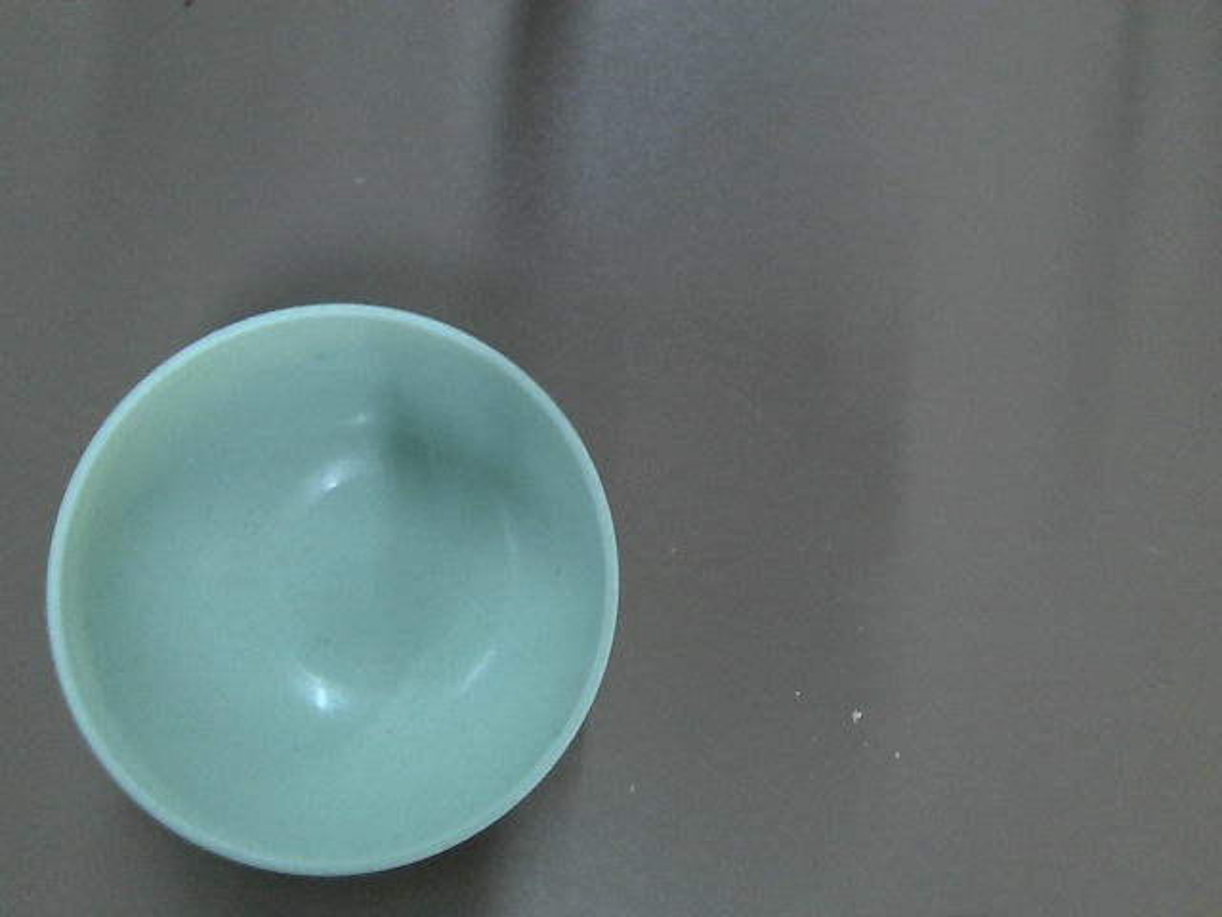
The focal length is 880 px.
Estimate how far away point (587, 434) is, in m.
0.28
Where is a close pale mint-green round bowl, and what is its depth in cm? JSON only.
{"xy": [333, 581], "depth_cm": 26.3}
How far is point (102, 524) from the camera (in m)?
0.22
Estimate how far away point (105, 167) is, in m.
0.27
